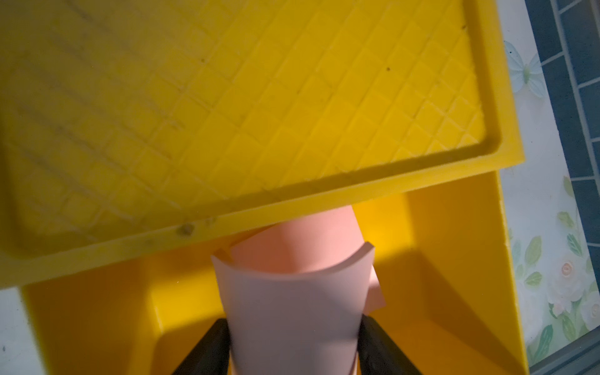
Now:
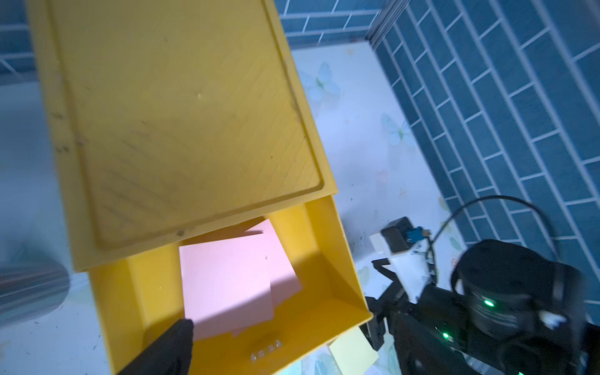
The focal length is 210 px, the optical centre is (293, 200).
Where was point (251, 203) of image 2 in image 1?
[337, 173]
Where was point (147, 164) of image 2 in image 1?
[119, 63]
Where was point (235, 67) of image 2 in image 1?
out of view
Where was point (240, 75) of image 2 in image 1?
out of view
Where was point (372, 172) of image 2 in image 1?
hidden
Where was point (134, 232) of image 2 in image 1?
[89, 217]
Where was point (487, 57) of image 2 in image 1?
out of view
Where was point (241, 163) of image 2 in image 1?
[322, 79]
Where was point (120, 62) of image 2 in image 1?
out of view
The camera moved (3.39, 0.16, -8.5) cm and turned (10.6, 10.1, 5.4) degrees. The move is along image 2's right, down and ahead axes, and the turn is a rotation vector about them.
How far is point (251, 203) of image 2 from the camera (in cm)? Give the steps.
In image 1: (337, 173)
Lens distortion: small
With the camera's turn undone = (337, 173) rotated by (-10.6, -10.1, -5.4) degrees = (298, 210)
Shift in x = 298 − 251 = 47 px
Pixels from centre = 298 − 293 = 5 px
Depth = (focal length × move right − pixels from centre × move ahead) / shift = (210 × 3.39 − 5 × (-8.5)) / 47 = (711.9 − (-42.5)) / 47 = 754.4 / 47 = 16.1 cm
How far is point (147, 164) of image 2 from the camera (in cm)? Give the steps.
In image 1: (119, 63)
Lens distortion: small, but non-square pixels can throw off triangulation
Depth ≈ 14.2 cm
